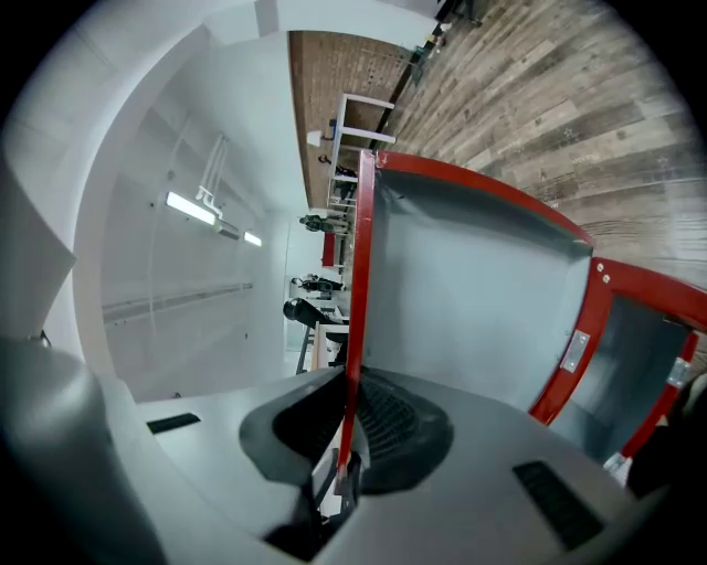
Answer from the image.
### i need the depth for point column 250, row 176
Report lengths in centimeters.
329.6 centimeters

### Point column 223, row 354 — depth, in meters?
3.665 meters

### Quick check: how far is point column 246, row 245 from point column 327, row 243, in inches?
108.1 inches

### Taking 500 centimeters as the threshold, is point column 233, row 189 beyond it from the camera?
No

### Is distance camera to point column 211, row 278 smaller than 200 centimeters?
No

